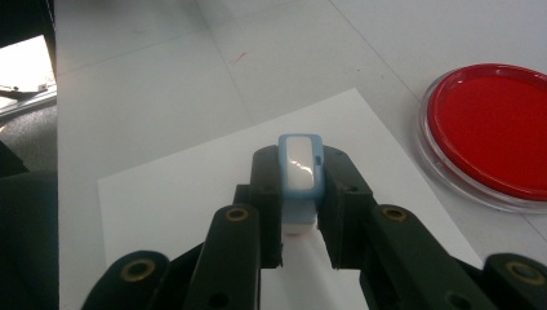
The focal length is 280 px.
**Question:** In this photo, does the paper at (213, 194) lie less than 300 millimetres from the point the shot was taken from? Answer in JSON.
**Answer:** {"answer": true}

**Question:** Camera distance of the point at (536, 173)? [millimeters] Answer in JSON.
**Answer:** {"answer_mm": 120}

**Question:** how far away is the point at (394, 62) from the camera in this shot
[millimeters] Answer in JSON.
**Answer:** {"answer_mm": 175}

